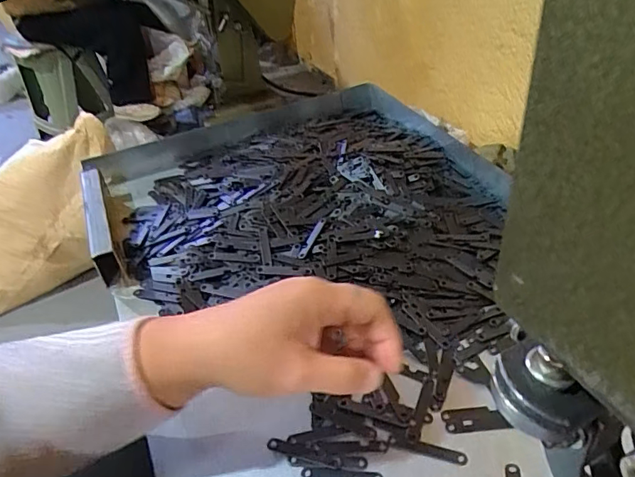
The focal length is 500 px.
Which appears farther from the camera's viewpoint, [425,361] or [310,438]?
[425,361]

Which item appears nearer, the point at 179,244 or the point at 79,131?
the point at 179,244

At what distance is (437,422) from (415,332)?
75mm

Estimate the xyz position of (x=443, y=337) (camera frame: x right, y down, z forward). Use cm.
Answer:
(10.2, 7.9, 39.2)

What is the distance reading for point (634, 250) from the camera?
0.071 m

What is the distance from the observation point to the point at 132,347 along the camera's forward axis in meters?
0.289

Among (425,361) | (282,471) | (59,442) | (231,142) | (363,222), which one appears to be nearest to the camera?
(59,442)

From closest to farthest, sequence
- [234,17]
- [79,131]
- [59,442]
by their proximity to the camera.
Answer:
[59,442], [79,131], [234,17]

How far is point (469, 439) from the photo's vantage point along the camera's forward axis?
32.7cm

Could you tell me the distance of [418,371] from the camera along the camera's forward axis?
1.223 feet

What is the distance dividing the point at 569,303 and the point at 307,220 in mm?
414

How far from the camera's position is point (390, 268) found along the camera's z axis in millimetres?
445

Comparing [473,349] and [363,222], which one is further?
[363,222]

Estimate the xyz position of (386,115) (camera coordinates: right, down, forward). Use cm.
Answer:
(10.1, -17.9, 71.7)

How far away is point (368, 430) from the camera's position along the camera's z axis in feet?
1.116

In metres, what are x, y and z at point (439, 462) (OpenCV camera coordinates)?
(0.080, 0.145, 0.319)

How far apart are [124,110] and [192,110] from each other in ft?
0.995

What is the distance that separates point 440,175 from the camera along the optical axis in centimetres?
55.3

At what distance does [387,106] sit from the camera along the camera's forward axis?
2.326 ft

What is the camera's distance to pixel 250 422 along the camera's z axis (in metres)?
0.356

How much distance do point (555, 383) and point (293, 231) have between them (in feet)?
1.237

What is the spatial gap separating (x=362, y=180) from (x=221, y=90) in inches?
80.92

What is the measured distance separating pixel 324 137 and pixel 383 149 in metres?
0.089
